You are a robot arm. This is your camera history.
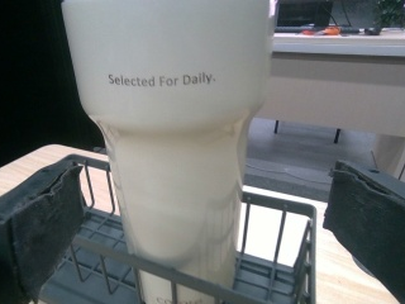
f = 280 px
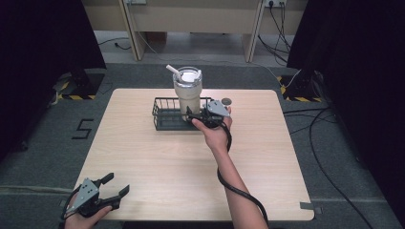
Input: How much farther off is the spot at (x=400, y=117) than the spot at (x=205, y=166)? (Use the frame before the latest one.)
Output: 116.9 centimeters, approximately.
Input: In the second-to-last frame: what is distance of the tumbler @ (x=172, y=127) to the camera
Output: Roughly 11.2 centimeters from the viewpoint.
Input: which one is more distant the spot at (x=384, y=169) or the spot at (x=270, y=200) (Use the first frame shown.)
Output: The spot at (x=384, y=169), it's more distant.
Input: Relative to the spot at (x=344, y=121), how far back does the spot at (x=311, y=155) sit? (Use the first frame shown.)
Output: 43.9 centimeters farther.
